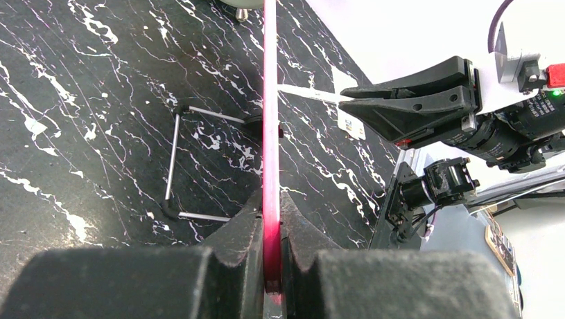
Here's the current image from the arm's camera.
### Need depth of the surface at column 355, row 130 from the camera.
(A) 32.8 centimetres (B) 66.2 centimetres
(B) 66.2 centimetres

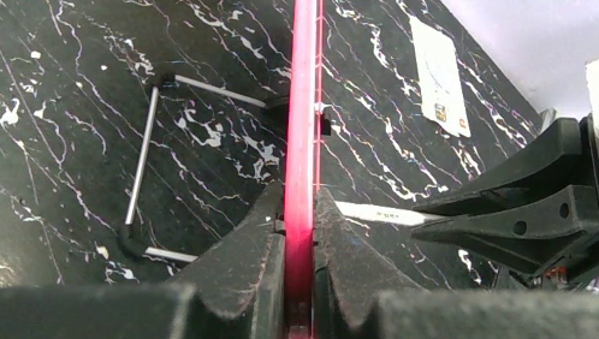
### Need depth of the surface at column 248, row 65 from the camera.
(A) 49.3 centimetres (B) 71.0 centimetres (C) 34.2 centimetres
(A) 49.3 centimetres

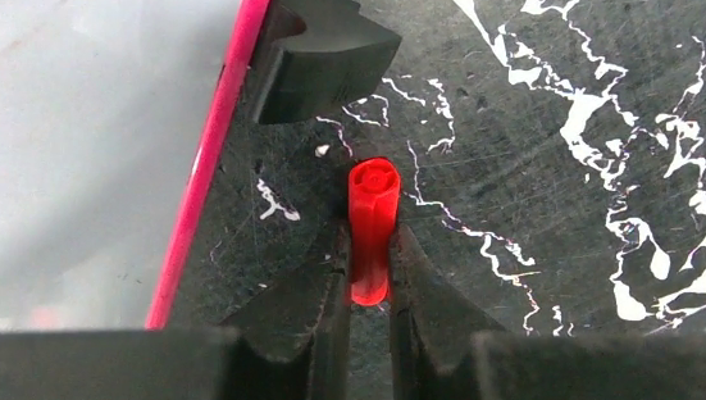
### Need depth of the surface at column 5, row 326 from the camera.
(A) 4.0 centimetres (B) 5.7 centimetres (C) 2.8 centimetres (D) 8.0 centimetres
(D) 8.0 centimetres

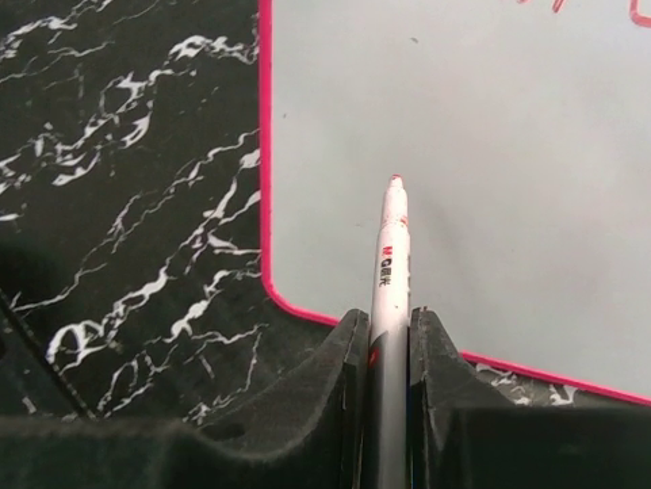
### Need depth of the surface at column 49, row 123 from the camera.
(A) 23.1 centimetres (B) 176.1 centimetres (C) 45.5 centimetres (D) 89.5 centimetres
(C) 45.5 centimetres

